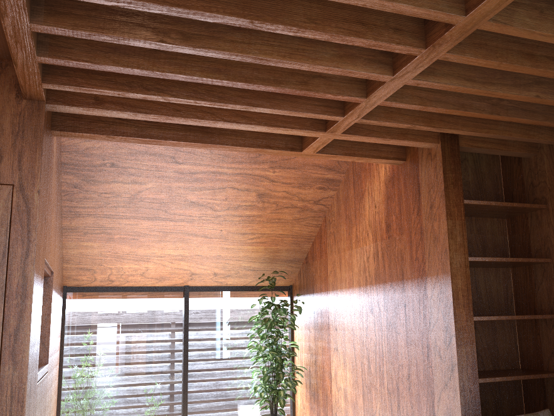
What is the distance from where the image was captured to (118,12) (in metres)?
2.28

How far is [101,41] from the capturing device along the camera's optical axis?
2290 millimetres

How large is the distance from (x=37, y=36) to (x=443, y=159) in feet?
8.08

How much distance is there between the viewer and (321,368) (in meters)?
5.36

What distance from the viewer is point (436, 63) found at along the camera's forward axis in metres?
2.73

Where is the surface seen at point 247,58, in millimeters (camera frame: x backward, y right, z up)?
(-2446, -128, 652)

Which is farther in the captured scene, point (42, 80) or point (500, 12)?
point (42, 80)

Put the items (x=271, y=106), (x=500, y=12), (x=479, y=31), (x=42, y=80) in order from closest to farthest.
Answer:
1. (x=500, y=12)
2. (x=479, y=31)
3. (x=42, y=80)
4. (x=271, y=106)

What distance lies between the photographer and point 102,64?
2500 mm

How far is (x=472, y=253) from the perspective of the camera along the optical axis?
4043 millimetres

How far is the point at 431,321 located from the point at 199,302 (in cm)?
296

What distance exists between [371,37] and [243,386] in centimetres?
451

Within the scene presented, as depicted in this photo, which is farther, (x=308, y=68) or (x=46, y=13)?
(x=308, y=68)

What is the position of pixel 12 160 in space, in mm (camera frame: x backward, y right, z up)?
(-2795, -1297, 230)

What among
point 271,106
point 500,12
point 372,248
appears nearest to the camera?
point 500,12

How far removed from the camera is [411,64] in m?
2.51

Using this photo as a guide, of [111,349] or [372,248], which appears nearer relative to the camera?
[372,248]

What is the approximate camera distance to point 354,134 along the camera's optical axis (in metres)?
3.46

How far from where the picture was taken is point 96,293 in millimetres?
5653

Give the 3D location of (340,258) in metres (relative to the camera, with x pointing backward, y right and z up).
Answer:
(-5.07, 0.58, -0.47)

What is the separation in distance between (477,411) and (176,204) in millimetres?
2959

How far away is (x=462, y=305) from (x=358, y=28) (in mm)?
1963

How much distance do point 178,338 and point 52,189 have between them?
106 inches
